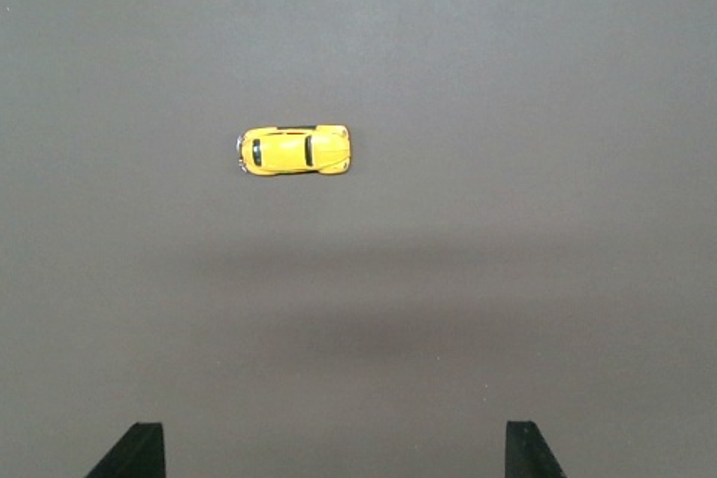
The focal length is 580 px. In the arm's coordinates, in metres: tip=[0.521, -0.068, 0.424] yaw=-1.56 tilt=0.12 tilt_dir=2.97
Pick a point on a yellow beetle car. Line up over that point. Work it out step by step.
Yellow beetle car: at (271, 150)
Where the gripper would land: (372, 186)
Gap right in the picture ≈ -0.095 m
Gap up in the picture ≈ 0.042 m
Picture right, in the arm's axes = (cos(yaw), sin(yaw)) = (cos(-1.56), sin(-1.56)) = (0.011, -1.000)
Picture up, in the arm's axes = (-sin(yaw), cos(yaw)) = (1.000, 0.011)
Move = gap right × picture right + gap up × picture up = -0.095 × (0.011, -1.000) + 0.042 × (1.000, 0.011) = (0.041, 0.095) m
Goal = tip + move = (0.521, -0.068) + (0.041, 0.095) = (0.562, 0.027) m
Distance to move = √(0.041² + 0.095²) = 0.103 m
Lined up already (within 0.02 m)? 0.103 ≥ 0.02, so no
